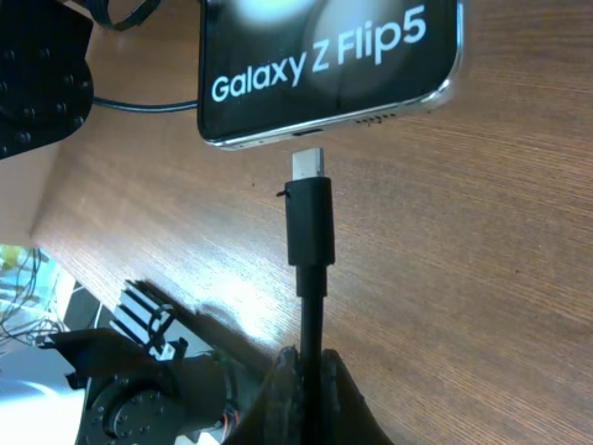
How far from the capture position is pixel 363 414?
62 mm

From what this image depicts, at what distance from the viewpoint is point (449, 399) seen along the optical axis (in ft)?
0.921

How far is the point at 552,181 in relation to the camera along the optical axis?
0.875 feet

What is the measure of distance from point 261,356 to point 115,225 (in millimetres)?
317

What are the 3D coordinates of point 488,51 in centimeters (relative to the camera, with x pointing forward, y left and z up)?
(31.0, -15.3, 13.6)

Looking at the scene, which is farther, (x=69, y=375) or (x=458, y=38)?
(x=69, y=375)

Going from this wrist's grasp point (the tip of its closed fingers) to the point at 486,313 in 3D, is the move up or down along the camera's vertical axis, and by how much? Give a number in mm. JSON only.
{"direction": "down", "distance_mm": 30}

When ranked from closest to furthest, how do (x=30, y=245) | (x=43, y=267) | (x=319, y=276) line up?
(x=319, y=276) → (x=30, y=245) → (x=43, y=267)

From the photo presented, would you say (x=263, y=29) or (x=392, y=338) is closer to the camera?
(x=263, y=29)

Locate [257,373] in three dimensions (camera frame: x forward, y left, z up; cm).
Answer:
(37.6, 3.6, -14.1)

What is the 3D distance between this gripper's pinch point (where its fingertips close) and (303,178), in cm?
4.5

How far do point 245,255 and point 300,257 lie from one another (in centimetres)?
32.9

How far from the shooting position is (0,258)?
1.844m

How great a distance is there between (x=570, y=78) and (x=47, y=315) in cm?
231.1

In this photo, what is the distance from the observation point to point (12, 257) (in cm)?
187.9

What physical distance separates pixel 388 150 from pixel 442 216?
78mm

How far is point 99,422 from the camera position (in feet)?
0.858

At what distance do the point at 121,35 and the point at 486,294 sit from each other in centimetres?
69.0

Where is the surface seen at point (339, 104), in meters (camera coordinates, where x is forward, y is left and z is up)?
(0.099, -0.011, 0.029)

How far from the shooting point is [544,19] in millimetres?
289

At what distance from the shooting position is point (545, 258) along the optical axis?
261 mm

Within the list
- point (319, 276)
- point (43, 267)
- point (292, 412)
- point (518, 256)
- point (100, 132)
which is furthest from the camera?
point (43, 267)

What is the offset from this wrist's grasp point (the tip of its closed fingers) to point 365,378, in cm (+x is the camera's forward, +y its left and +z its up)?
(22.6, -5.1, -9.1)

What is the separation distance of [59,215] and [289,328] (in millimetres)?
509

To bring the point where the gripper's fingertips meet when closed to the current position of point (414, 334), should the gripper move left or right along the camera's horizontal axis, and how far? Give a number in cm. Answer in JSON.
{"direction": "right", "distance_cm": 8.7}

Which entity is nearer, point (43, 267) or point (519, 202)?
point (519, 202)

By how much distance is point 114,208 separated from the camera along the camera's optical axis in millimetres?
587
